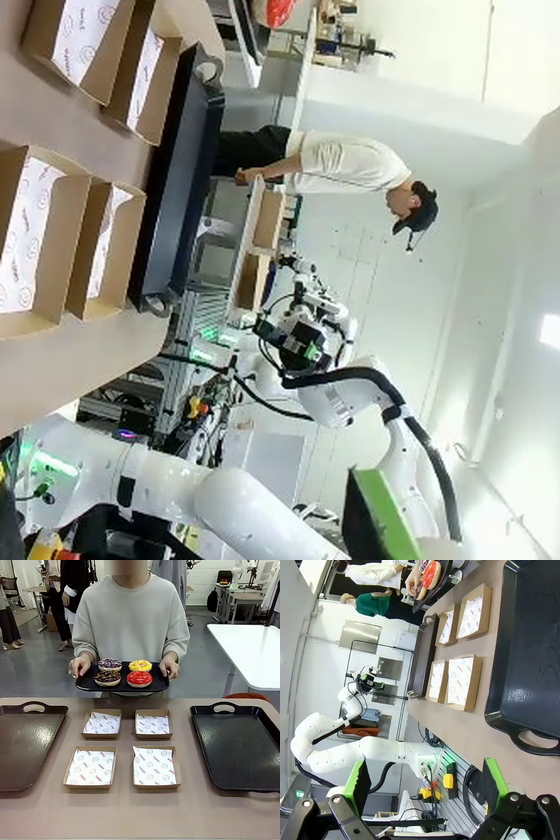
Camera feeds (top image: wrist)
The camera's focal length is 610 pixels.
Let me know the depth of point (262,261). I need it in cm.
266.7

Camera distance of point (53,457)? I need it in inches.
37.1

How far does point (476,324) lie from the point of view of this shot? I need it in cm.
450.1

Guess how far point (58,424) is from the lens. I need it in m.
1.000

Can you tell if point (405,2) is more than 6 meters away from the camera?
no

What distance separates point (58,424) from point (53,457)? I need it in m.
0.074

